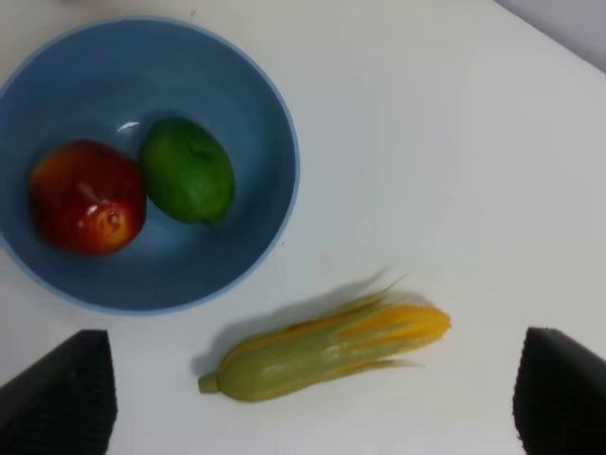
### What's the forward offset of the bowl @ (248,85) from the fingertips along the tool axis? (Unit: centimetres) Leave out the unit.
31.5

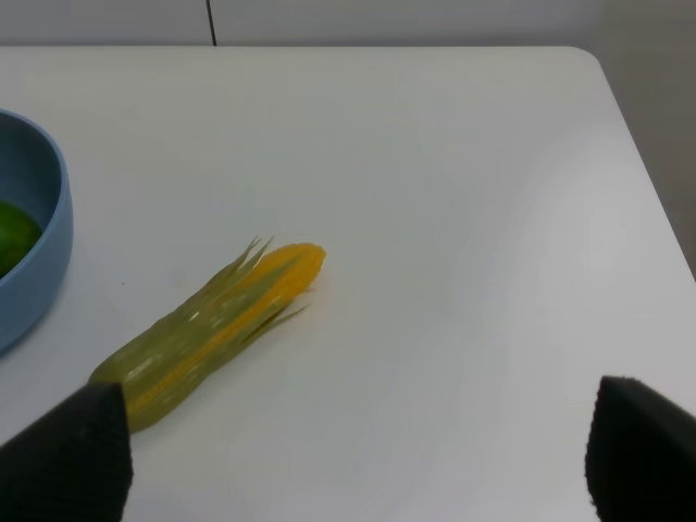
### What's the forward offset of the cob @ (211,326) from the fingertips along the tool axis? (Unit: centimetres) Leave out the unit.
27.0

